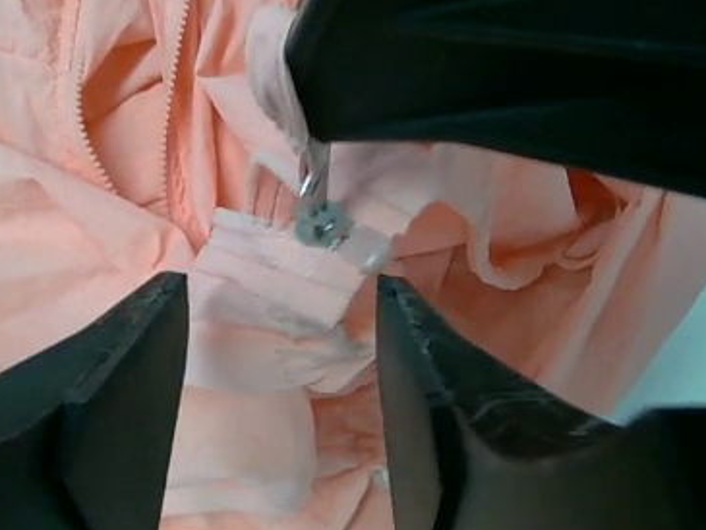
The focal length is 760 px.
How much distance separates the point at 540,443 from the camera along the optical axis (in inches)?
2.79

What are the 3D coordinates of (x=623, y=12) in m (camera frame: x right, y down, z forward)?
(0.028, -0.026, 0.078)

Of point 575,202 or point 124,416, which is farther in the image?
point 575,202

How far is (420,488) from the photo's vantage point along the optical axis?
9.5cm

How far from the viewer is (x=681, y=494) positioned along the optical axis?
0.037m

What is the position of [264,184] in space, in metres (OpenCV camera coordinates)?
(-0.039, -0.035, 0.330)

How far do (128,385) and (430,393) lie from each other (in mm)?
43

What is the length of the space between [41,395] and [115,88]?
28.8 cm

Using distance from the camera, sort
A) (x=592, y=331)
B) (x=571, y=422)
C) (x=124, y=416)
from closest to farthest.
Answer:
1. (x=571, y=422)
2. (x=124, y=416)
3. (x=592, y=331)

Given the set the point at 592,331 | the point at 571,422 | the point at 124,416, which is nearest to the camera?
the point at 571,422

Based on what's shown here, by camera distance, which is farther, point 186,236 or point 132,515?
point 186,236

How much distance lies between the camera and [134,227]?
31.9 centimetres

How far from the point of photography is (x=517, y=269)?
1.033 feet

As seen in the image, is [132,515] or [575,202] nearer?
[132,515]

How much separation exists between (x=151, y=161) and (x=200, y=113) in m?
0.037

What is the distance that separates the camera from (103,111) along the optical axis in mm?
349

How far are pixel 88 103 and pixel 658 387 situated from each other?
0.945 feet

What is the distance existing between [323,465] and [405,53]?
9.94 inches

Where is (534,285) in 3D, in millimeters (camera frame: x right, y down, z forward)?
(77, 8, 328)

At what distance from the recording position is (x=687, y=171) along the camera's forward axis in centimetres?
9.2

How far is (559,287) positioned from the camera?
32.5 centimetres

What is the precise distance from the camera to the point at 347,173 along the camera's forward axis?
5.96 inches
